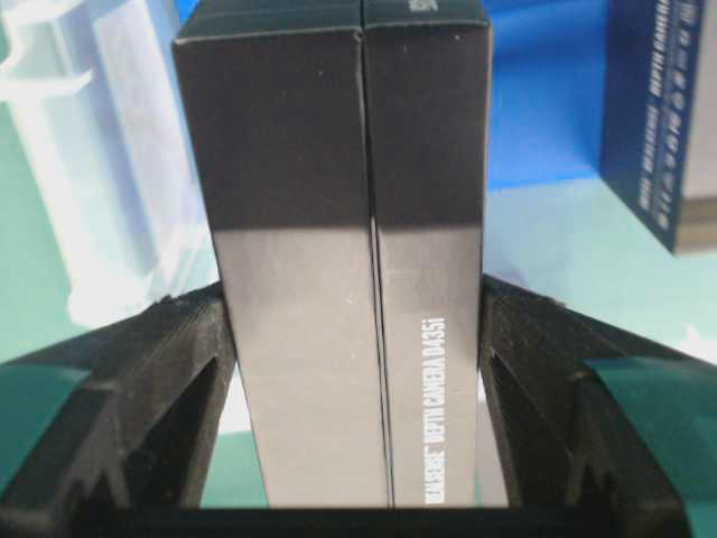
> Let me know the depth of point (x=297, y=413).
It's about 16.0 centimetres away.
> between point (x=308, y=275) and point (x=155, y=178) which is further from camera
Point (x=155, y=178) is the more distant one.
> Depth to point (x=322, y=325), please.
Roughly 14.8 centimetres from the viewpoint.
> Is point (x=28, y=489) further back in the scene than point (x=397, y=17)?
No.
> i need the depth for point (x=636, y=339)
Around 11.4 centimetres.
